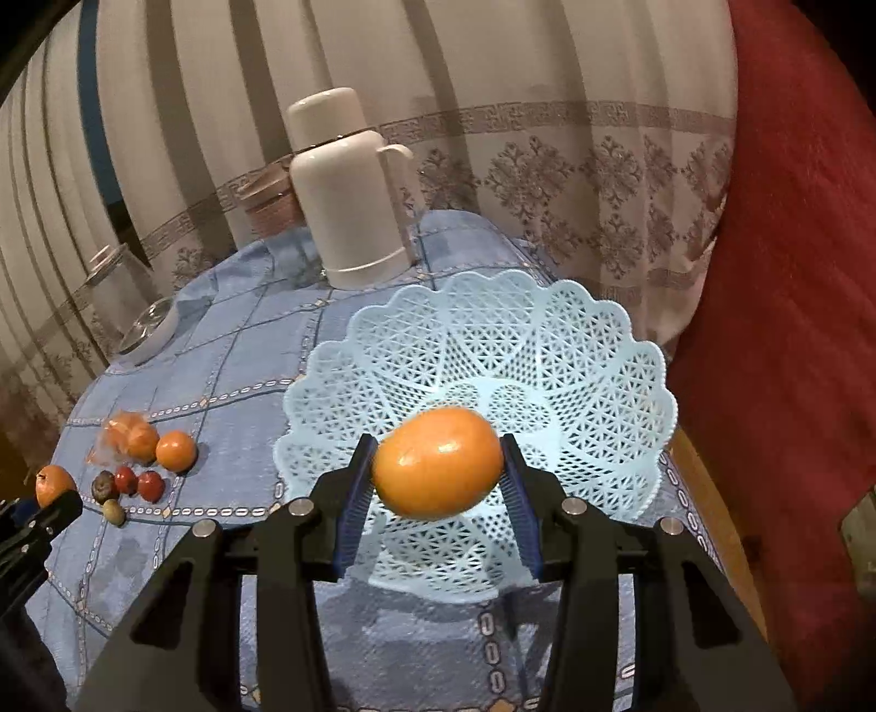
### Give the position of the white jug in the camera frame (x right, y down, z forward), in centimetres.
(-9.7, -20.0, 31.8)

